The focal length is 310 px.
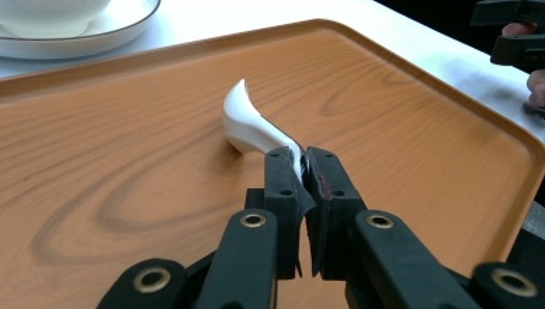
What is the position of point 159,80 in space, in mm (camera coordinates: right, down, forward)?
(-87, -57, 233)

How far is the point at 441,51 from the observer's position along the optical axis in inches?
16.33

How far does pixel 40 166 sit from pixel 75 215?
39 millimetres

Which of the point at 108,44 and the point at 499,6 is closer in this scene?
the point at 108,44

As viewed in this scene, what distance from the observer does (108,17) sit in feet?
0.852

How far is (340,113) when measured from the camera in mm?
255

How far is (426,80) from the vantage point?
0.320m

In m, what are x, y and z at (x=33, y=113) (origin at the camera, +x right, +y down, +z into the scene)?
(-0.147, -0.025, 0.184)

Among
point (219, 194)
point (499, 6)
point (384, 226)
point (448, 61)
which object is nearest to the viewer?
point (384, 226)

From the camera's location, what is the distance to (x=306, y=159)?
116 millimetres

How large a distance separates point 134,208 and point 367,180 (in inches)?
5.72

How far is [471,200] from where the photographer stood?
217 millimetres

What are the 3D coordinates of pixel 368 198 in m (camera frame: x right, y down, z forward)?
(0.062, 0.028, 0.196)

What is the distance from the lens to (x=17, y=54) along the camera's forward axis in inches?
7.72

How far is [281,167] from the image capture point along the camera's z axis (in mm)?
95

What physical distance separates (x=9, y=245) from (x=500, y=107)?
16.73 inches

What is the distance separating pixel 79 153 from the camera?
0.171 meters

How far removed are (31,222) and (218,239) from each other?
87 mm

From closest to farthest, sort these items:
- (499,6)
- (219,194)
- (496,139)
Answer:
(219,194)
(496,139)
(499,6)

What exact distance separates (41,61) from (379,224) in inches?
10.10

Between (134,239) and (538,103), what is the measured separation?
0.390 m

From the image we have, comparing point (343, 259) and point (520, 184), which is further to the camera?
point (520, 184)

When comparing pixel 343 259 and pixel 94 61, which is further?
pixel 94 61
